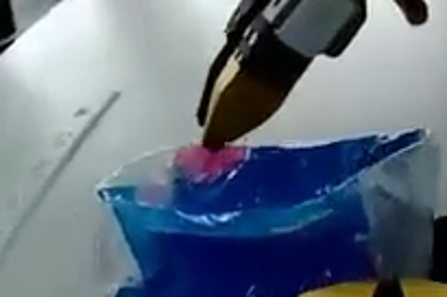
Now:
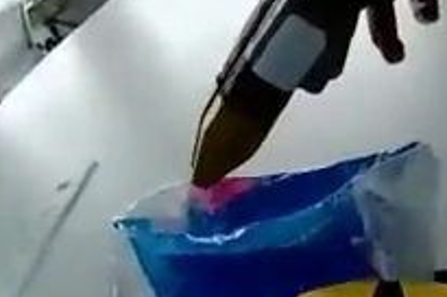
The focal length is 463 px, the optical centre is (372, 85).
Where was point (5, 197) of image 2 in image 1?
[13, 130]
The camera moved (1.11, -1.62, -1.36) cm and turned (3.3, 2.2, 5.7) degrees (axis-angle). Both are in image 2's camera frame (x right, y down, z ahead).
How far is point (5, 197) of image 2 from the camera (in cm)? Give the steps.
In image 1: (13, 130)
Lens distortion: too large to triangulate
Estimated depth ≈ 42.9 cm
